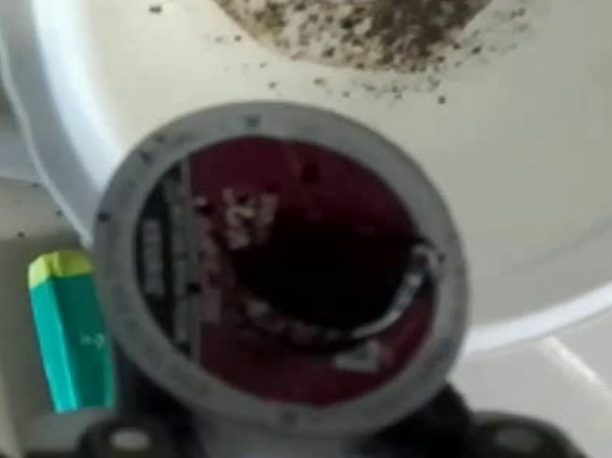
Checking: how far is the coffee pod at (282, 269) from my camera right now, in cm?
15.1 centimeters.
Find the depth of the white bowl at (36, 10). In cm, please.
17.0 centimeters.
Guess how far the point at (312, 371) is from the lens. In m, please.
0.143 meters.
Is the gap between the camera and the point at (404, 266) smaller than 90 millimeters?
Nope.
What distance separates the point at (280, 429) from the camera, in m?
0.138 meters.
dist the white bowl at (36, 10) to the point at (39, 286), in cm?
8.9 centimeters.
